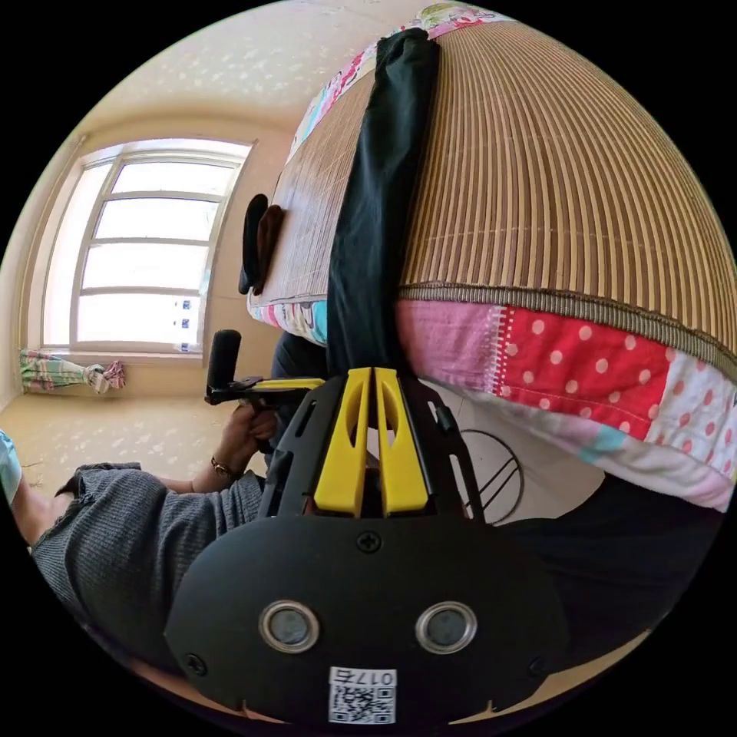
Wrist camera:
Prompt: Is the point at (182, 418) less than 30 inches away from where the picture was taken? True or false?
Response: false

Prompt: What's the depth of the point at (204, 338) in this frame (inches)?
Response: 54.1 inches

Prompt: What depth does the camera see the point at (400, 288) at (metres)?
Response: 0.180 metres

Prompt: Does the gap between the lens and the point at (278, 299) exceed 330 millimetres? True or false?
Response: true

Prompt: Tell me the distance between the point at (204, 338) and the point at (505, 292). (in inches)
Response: 72.8 inches

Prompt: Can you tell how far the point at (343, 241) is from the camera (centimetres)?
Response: 22.5 centimetres

